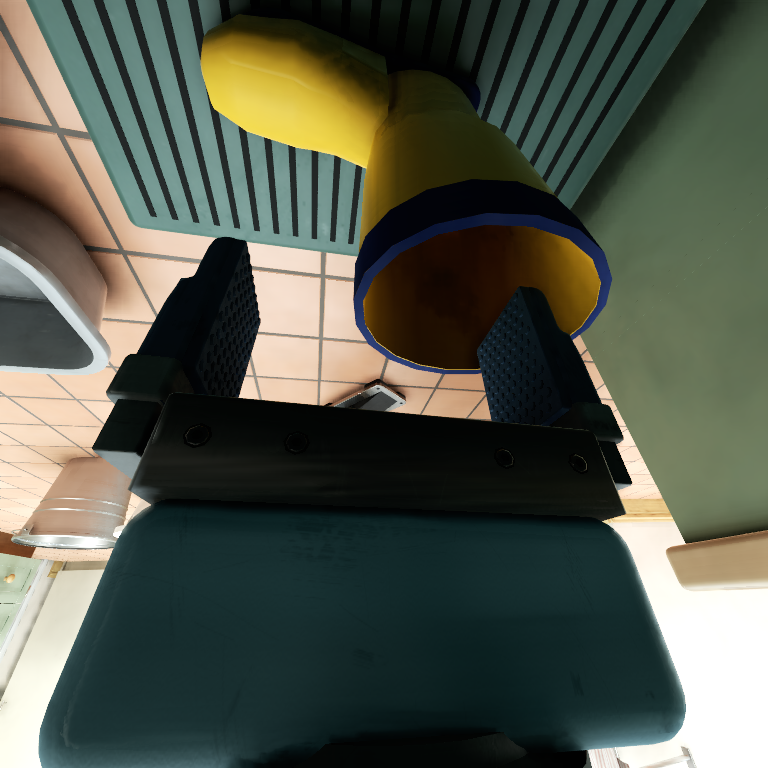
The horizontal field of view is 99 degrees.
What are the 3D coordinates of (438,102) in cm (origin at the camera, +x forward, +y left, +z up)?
(19.4, -3.2, 16.7)

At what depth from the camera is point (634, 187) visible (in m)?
0.311

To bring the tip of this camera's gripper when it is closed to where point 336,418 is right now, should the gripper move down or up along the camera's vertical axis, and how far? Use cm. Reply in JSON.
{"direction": "down", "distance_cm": 3.8}

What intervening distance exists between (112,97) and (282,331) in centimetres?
42.3

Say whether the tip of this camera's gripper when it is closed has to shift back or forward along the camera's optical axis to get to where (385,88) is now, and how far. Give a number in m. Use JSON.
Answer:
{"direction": "forward", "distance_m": 0.074}

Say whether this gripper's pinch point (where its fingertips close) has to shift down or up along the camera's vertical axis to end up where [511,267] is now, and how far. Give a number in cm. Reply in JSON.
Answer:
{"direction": "up", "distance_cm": 3.6}

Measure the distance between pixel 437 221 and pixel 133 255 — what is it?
0.595 meters

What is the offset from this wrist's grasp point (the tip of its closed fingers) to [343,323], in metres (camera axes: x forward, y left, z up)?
(0.522, 0.080, 0.090)

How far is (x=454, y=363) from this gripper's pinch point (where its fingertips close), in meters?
0.058

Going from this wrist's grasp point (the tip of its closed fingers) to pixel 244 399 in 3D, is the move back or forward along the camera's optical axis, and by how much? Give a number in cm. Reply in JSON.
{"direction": "back", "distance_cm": 6.2}

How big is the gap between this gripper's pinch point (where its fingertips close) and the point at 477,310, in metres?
0.079

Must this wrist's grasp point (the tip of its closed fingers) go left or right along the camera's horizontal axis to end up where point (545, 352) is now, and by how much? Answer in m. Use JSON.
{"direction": "right", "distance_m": 0.051}

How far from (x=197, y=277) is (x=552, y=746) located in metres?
0.120

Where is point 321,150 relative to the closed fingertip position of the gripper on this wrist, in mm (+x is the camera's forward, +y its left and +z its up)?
(114, 46, 142)

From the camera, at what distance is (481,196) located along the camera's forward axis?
104 mm

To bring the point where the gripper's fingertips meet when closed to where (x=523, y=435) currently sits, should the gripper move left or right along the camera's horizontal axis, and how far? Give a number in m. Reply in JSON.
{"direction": "right", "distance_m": 0.032}

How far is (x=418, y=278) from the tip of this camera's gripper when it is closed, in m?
0.078

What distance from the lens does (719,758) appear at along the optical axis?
1405 mm

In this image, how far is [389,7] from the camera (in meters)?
0.222

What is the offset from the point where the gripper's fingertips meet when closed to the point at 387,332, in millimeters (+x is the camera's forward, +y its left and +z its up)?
(28, -2, -6)
